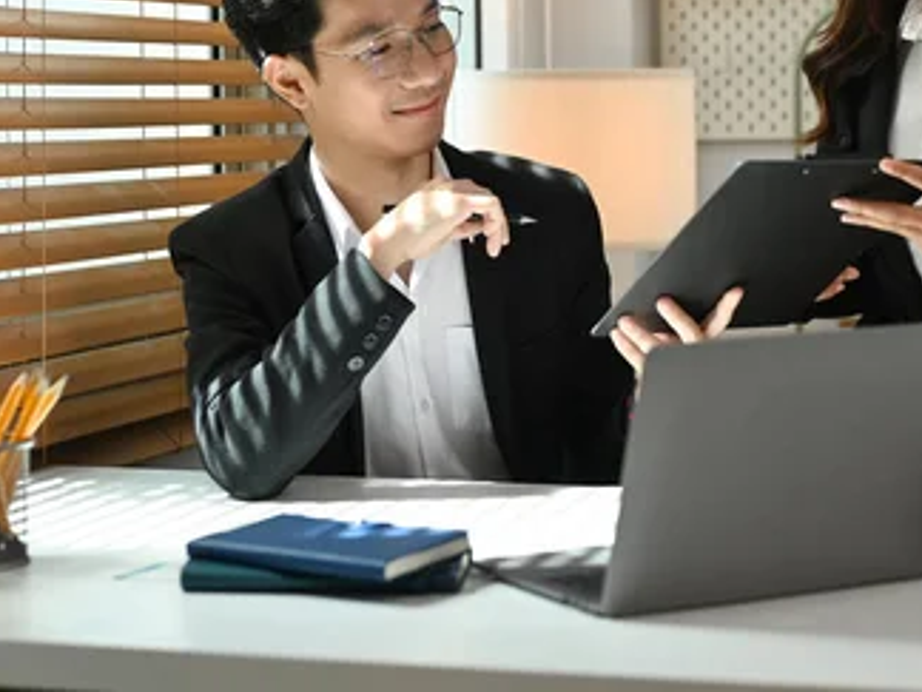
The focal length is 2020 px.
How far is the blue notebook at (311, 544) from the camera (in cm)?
153.8
